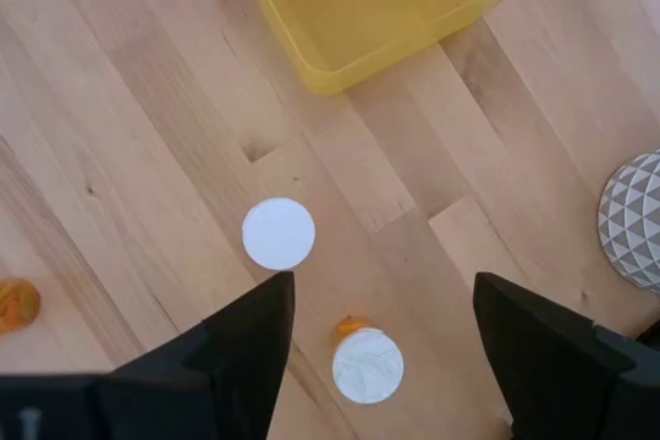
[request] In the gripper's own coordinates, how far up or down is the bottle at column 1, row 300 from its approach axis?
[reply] down by 7.9cm
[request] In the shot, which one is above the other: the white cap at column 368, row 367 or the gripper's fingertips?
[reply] the gripper's fingertips
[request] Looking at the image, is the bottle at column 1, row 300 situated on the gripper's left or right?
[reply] left
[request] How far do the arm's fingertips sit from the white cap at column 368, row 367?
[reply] 15.4cm
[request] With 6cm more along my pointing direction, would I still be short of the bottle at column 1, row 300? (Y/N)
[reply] Y
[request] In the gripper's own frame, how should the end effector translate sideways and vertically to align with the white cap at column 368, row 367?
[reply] left by 0.2cm, then down by 11.5cm
